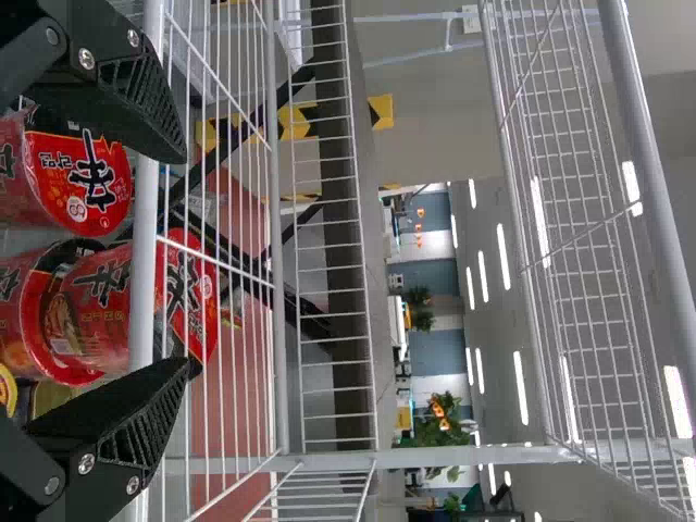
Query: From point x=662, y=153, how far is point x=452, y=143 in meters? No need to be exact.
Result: I'd say 1.1 metres.
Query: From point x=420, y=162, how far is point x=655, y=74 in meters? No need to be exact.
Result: I'd say 0.9 metres.
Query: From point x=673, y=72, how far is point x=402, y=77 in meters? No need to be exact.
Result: I'd say 0.9 metres.
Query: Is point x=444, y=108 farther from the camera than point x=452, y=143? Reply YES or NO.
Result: NO
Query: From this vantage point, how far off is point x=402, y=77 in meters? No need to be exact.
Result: About 1.6 metres.
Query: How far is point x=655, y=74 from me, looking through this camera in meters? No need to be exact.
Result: 1.5 metres from the camera.
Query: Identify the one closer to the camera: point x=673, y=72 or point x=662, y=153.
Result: Point x=673, y=72 is nearer the lens.
